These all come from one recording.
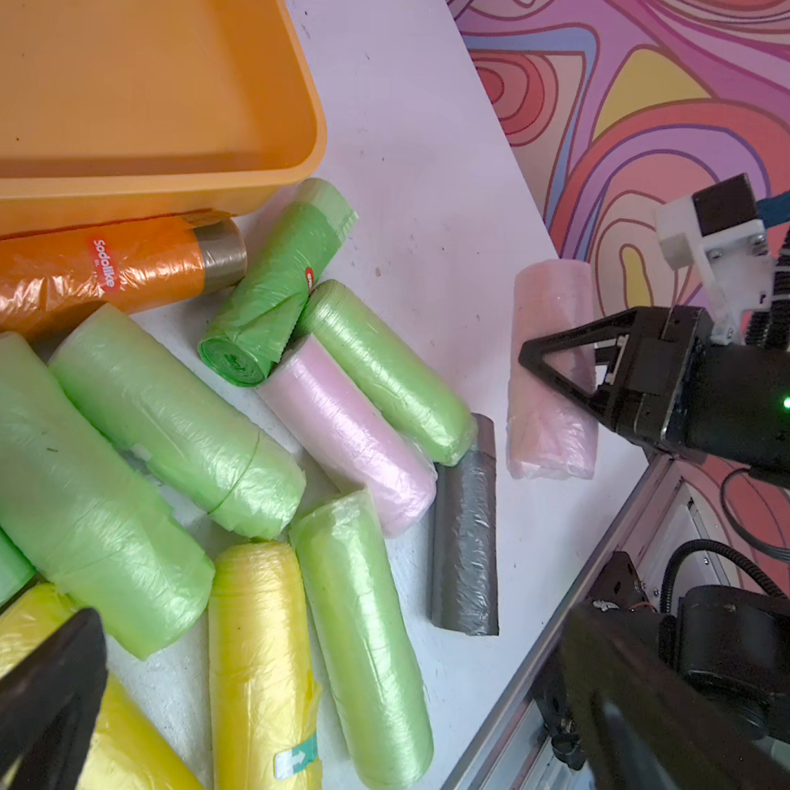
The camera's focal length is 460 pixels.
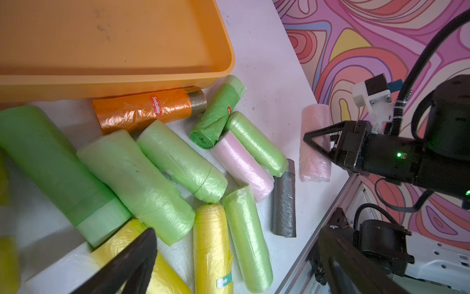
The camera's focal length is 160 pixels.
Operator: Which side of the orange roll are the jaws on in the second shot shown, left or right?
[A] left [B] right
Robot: B
